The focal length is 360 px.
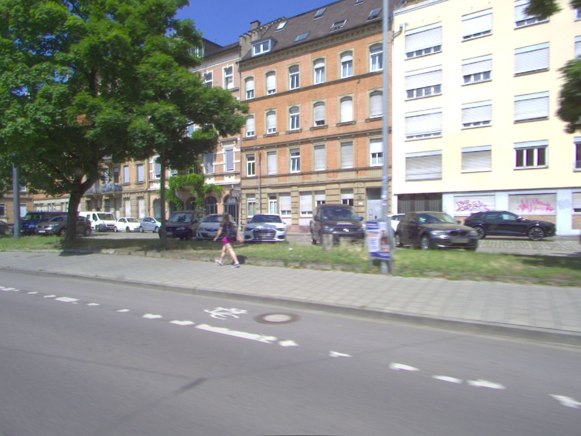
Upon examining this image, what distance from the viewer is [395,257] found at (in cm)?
995

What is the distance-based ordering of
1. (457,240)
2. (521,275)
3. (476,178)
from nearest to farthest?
(521,275) → (457,240) → (476,178)

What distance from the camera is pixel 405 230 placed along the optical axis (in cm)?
1354

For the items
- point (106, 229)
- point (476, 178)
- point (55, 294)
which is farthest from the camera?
point (106, 229)

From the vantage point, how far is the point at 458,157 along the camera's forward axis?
23268 millimetres

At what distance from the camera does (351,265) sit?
29.9ft

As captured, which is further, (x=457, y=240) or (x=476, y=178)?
(x=476, y=178)

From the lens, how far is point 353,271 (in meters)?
8.95

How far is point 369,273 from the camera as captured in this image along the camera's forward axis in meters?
8.65

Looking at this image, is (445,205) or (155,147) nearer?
(155,147)

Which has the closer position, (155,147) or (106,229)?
(155,147)

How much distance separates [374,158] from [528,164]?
438 inches

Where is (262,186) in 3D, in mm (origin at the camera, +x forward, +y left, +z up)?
(31541, 2438, 2643)

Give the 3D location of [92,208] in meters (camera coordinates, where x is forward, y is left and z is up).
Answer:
(46.50, 25.42, 1.11)

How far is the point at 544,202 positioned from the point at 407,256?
15660 mm

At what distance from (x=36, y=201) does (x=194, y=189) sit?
3395cm

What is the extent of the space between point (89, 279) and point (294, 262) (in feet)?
19.4

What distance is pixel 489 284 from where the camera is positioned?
714cm

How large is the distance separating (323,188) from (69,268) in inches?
777

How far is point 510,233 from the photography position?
18.4 m

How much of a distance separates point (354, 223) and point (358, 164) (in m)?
14.1

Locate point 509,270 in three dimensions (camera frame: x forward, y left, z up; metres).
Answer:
(8.04, -5.03, -1.15)

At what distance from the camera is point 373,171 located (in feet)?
86.4
